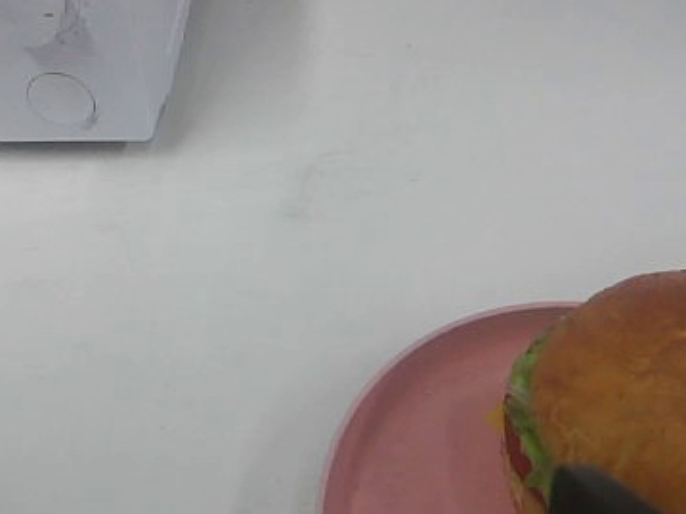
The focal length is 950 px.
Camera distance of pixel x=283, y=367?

Approx. 17.2 inches.

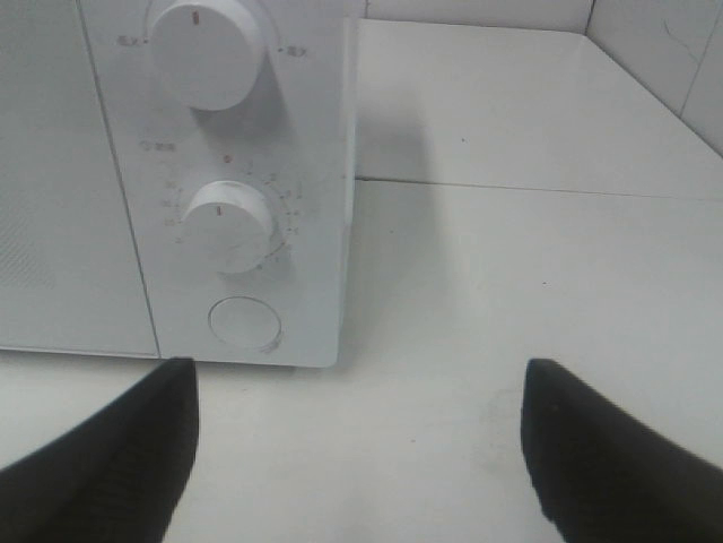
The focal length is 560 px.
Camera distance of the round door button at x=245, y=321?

Approx. 11.0 inches.

